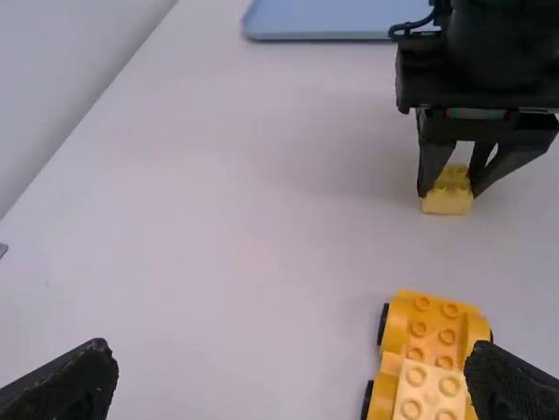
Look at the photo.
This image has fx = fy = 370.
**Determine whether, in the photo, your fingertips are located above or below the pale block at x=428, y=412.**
In the photo, the fingertips are above the pale block at x=428, y=412.

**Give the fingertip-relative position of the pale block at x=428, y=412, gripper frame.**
You'd move 68mm to the right, 83mm down and 47mm forward.

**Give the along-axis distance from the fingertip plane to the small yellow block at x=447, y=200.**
Roughly 177mm.

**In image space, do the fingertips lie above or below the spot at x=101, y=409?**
The fingertips appear above the spot at x=101, y=409 in the picture.

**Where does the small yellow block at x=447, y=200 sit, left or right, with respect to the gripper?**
Right.

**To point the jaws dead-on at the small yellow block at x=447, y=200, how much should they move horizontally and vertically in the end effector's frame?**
To center the small yellow block at x=447, y=200 on the tool axis, the gripper moves 116mm to the right and 26mm down.

